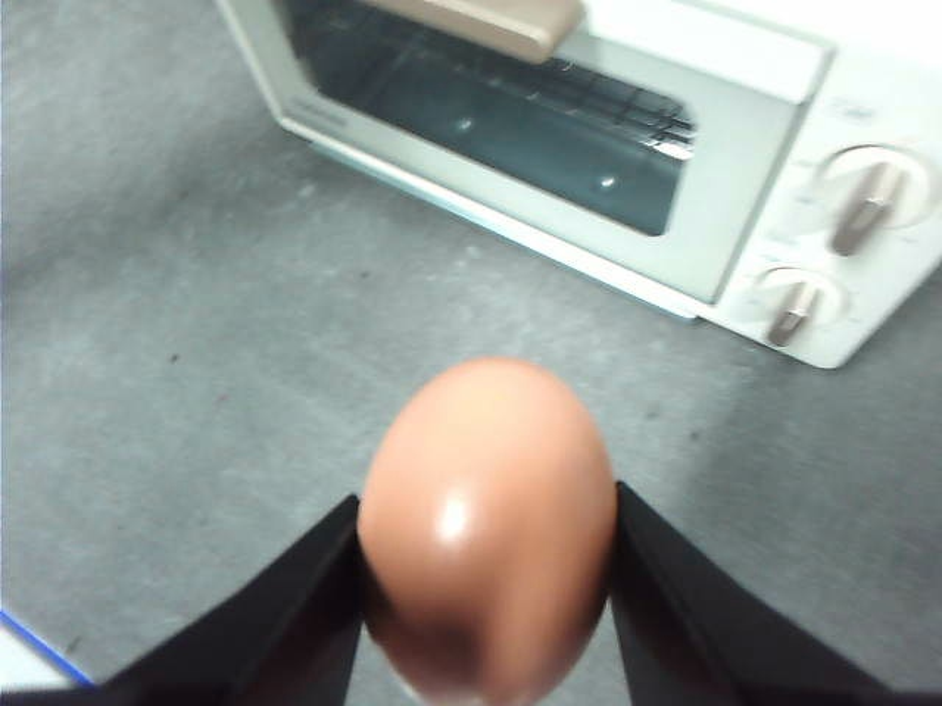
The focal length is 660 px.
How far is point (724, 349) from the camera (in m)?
0.37
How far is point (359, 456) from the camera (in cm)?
36.3
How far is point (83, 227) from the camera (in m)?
0.45
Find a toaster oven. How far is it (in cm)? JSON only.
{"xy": [727, 161], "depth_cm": 25.8}
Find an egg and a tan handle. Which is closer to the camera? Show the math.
Egg: pixel (486, 522), depth ≈ 8.8 cm
Tan handle: pixel (524, 30), depth ≈ 22.1 cm
Compare the depths: 8.8 < 22.1
Closer: egg
